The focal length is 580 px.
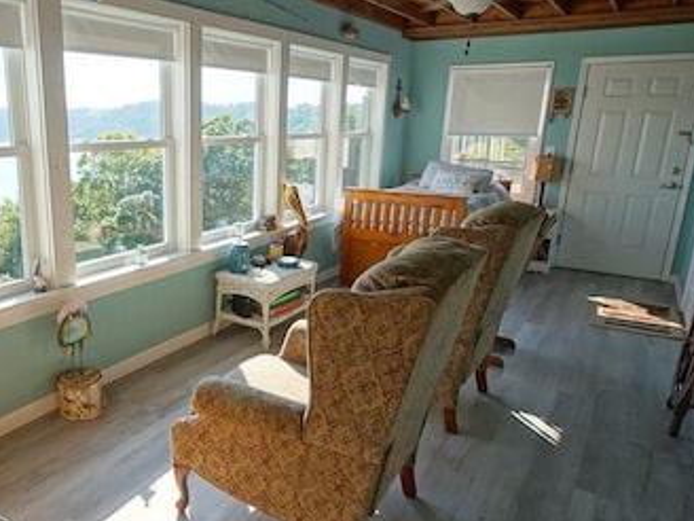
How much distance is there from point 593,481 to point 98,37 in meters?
3.03

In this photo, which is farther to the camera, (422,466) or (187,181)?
(187,181)

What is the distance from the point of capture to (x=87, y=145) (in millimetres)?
2709

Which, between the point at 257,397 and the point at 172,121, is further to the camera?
the point at 172,121

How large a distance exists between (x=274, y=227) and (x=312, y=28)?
1.58m

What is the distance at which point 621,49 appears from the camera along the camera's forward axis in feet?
19.6

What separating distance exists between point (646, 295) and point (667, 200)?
3.37 feet

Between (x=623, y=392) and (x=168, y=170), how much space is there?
2.89 metres

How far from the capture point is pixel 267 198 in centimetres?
436

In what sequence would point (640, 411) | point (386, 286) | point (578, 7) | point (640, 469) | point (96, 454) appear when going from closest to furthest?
point (386, 286) < point (96, 454) < point (640, 469) < point (640, 411) < point (578, 7)

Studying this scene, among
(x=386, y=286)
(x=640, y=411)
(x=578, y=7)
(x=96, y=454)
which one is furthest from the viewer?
(x=578, y=7)

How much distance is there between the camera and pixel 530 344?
13.8ft

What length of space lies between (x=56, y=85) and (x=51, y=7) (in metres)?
0.33

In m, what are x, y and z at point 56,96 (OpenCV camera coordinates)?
(-1.32, -0.75, 2.40)

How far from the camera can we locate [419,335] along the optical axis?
5.14 feet

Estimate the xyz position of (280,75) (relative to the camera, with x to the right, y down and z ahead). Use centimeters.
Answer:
(-51, -134, 415)

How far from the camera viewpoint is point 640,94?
5.97 m

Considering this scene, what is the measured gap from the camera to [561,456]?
2.86m

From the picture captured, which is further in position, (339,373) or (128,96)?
(128,96)

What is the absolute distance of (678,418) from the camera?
3.10 meters

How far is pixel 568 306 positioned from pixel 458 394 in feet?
7.87

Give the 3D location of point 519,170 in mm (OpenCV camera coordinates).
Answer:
(1712, -943, 6517)

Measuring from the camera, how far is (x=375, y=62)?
5.68 meters
